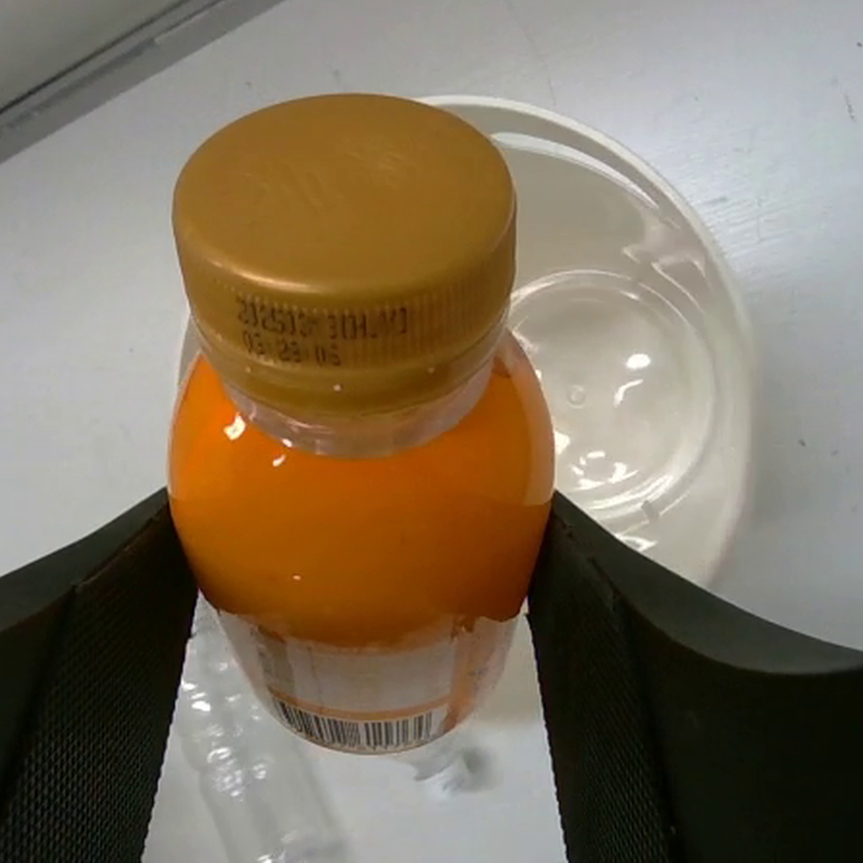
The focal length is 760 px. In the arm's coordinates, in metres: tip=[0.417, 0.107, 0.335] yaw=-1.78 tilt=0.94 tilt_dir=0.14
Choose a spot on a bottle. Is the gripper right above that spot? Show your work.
Bottle: pixel (365, 440)
Going straight down, the gripper lands at: (365, 496)
Gap right in the picture: about 0.027 m
Gap up in the picture: about 0.014 m
Picture right, in the arm's axes = (cos(yaw), sin(yaw)) = (cos(-1.78), sin(-1.78)) = (-0.208, -0.978)
Picture up, in the arm's axes = (-sin(yaw), cos(yaw)) = (0.978, -0.208)
Move = gap right * picture right + gap up * picture up = 0.027 * (-0.208, -0.978) + 0.014 * (0.978, -0.208) = (0.008, -0.029) m
Goal = tip + move = (0.417, 0.107) + (0.008, -0.029) = (0.425, 0.078) m
Length of the move = sqrt(0.008^2 + (-0.029)^2) = 0.030 m
Lined up (within 0.02 m)? 0.030 >= 0.02, so no
